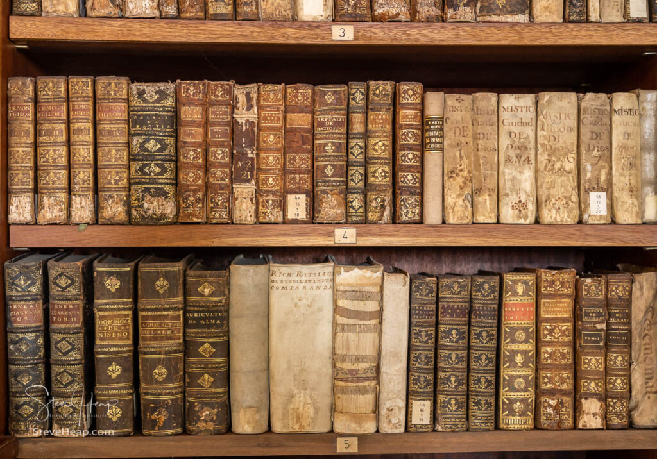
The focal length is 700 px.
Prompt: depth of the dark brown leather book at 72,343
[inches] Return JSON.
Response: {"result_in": 36.4}

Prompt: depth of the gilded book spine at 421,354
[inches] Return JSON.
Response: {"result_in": 38.0}

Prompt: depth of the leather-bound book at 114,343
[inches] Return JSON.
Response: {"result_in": 36.6}

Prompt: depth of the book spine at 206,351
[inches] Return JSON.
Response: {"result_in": 37.1}

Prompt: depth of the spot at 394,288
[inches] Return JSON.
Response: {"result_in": 37.5}

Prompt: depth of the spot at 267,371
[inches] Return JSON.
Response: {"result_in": 37.7}

